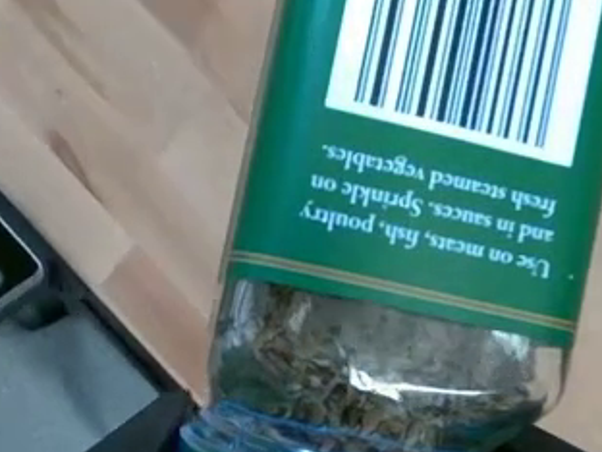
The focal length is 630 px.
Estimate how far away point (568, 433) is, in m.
0.201
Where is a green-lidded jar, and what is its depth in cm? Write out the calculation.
Position in the image: (427, 163)
Edges: (236, 227), (579, 305)
Span in the image = sqrt((579 - 236)^2 + (305 - 227)^2) = 352 px
True span ≈ 4.2 cm
Distance from the camera = focal length * true span / span in the image = 630 * 4.2 / 352 = 7.5 cm
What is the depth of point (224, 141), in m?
0.210
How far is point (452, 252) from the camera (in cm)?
7.1
